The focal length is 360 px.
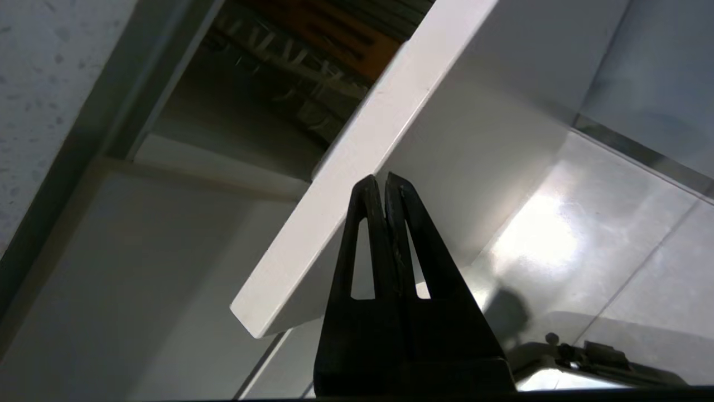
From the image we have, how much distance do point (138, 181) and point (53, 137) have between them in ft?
0.208

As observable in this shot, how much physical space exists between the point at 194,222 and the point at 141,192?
0.168 ft

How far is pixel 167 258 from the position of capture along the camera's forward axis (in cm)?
26.9

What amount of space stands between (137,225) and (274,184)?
0.121 metres

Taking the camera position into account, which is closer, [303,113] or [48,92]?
[48,92]

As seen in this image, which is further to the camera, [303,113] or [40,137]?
[303,113]

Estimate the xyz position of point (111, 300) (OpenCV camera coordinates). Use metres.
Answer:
(-0.171, 0.066, 0.252)

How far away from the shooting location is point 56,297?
220 mm

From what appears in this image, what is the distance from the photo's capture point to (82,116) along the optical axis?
0.161m

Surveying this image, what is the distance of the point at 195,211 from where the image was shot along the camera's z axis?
10.43 inches

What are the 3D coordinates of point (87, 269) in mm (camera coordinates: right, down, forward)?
(-168, 40, 226)

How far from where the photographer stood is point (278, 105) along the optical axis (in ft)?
1.366

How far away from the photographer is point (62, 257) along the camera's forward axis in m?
0.209

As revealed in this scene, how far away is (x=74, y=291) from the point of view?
0.746 feet

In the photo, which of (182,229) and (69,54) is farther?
(182,229)

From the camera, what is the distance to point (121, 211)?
22.0 cm

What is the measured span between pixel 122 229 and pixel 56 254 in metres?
0.035
